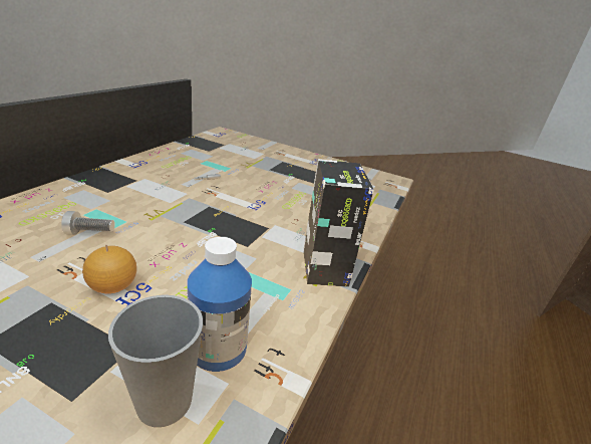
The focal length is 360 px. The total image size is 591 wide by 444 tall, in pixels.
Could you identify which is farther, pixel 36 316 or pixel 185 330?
pixel 36 316

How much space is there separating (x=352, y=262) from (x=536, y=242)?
7.642 feet

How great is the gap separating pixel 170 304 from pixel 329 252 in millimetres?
246

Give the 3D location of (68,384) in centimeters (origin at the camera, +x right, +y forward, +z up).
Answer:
(-23.1, 36.8, -16.5)

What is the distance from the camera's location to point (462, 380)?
1.334m

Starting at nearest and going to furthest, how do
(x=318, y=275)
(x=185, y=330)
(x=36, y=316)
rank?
(x=185, y=330), (x=36, y=316), (x=318, y=275)

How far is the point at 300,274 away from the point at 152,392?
29.8cm

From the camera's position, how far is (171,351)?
368 millimetres

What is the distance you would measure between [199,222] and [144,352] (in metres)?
0.333

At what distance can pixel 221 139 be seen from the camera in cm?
107.6

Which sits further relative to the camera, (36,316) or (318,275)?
(318,275)

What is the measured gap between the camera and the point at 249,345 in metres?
0.438

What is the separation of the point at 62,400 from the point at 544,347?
1.777 meters

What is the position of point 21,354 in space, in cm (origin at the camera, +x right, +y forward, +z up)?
(-29.6, 39.1, -14.2)

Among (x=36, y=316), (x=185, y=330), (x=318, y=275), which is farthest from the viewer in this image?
(x=318, y=275)

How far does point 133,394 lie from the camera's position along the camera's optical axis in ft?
1.030

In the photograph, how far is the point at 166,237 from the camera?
0.609 metres

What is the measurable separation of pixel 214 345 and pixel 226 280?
0.078 meters

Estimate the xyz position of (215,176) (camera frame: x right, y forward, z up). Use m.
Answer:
(-0.183, 0.824, 0.104)

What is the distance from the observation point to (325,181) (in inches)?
18.60

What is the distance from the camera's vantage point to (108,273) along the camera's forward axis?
45.1 cm

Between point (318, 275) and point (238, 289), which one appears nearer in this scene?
point (238, 289)

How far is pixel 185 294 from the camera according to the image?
49.8 centimetres
